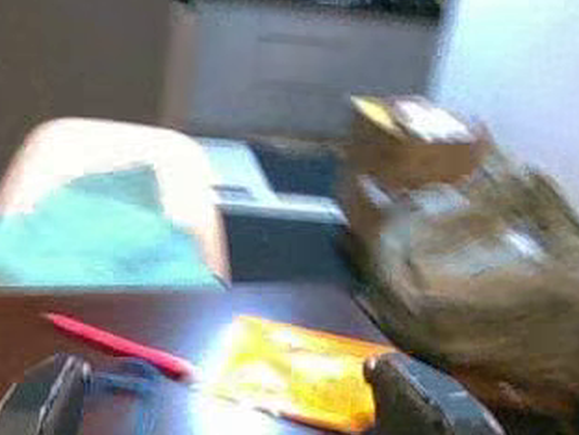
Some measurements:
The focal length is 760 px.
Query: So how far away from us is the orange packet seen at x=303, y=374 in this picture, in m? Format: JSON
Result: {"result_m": 0.55}
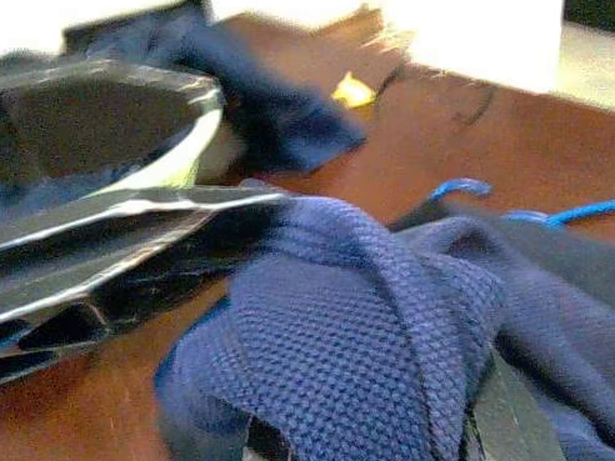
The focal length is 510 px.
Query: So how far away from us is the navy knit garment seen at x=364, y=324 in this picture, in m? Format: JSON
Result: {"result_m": 0.07}
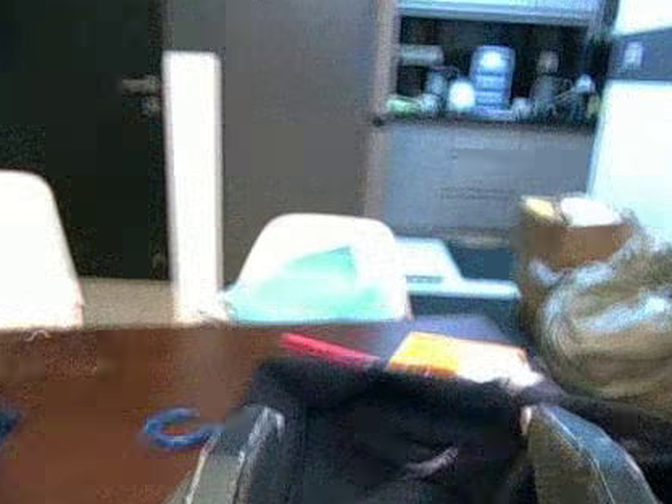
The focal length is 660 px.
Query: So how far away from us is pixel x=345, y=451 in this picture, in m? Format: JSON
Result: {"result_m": 0.38}
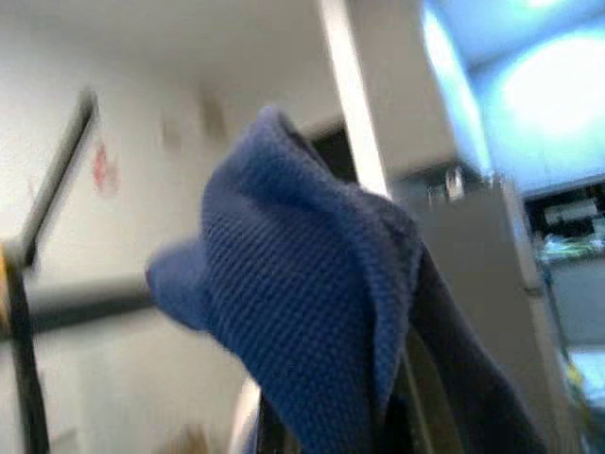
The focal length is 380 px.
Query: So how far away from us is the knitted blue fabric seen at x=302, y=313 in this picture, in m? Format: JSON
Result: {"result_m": 0.06}
